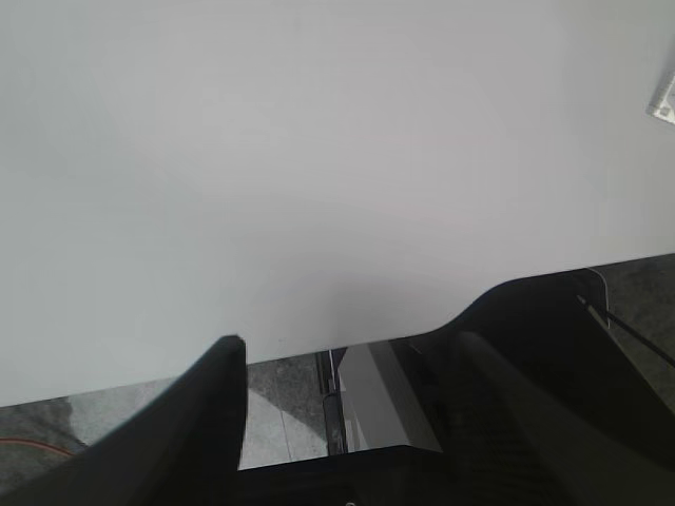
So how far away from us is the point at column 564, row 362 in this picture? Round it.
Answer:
74 centimetres
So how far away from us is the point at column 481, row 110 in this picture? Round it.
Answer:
31 centimetres
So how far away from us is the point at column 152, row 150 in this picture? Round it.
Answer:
30 centimetres
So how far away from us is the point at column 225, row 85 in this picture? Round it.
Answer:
30 centimetres
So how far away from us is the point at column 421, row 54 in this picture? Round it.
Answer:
30 centimetres
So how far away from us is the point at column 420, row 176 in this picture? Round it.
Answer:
31 centimetres
